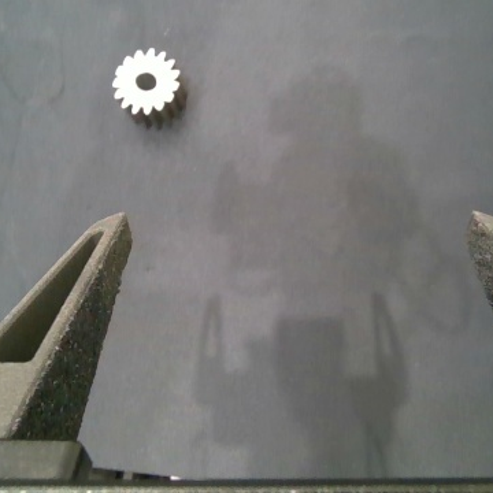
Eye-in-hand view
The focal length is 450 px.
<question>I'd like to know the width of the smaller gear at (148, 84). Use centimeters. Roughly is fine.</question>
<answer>4 cm</answer>
